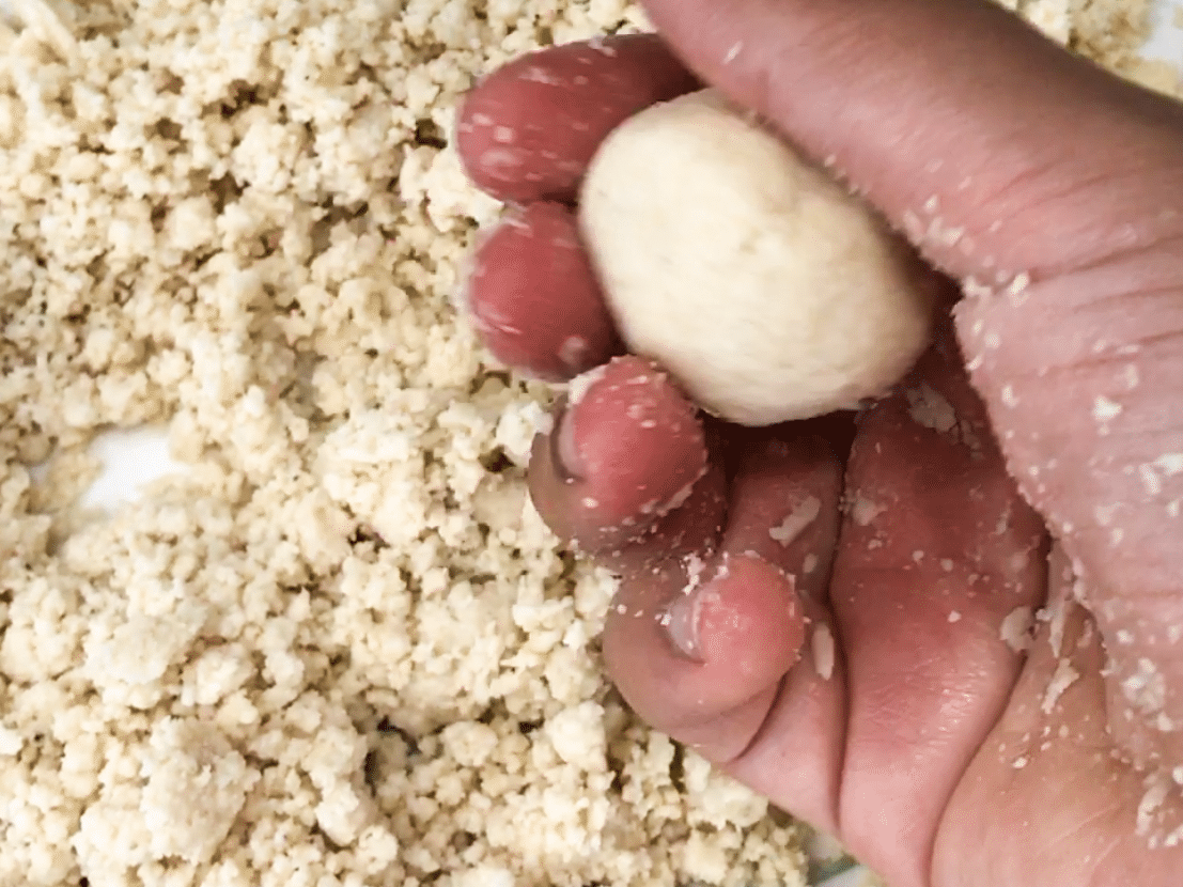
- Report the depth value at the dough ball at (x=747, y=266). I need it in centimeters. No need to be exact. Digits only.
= 21
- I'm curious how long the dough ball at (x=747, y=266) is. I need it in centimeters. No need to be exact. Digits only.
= 4
